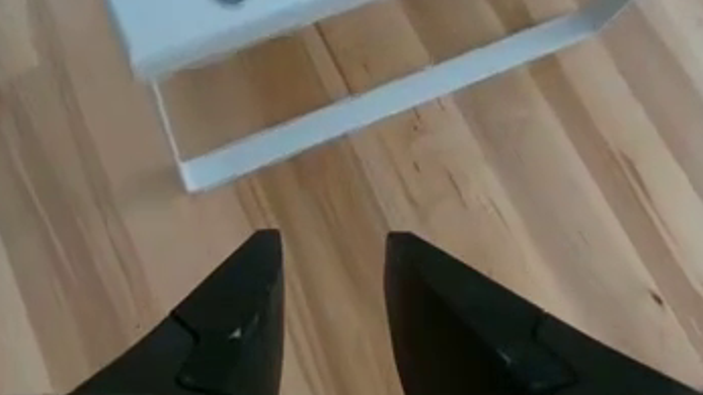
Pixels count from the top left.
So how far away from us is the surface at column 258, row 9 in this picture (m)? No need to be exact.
0.16 m
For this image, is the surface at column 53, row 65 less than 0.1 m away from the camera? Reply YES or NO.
NO
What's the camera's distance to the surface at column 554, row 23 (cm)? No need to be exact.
35 cm
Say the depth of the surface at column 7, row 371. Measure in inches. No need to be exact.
11 in
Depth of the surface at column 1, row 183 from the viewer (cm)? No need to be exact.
29 cm
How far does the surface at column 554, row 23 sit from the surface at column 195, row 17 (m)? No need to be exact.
0.25 m
